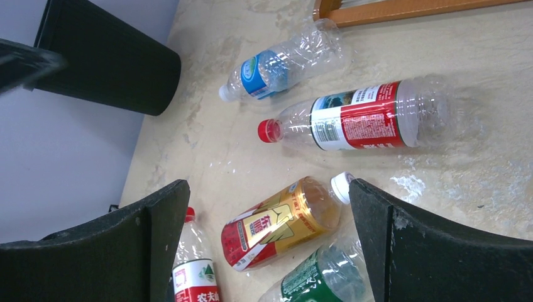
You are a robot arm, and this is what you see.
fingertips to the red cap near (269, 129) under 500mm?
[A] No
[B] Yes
[B] Yes
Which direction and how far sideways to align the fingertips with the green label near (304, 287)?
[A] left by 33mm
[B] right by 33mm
[B] right by 33mm
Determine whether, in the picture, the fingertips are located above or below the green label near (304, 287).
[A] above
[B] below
[A] above
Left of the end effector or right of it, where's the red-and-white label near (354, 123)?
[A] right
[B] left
[A] right
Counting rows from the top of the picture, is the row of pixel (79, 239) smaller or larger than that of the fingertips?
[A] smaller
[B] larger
[B] larger
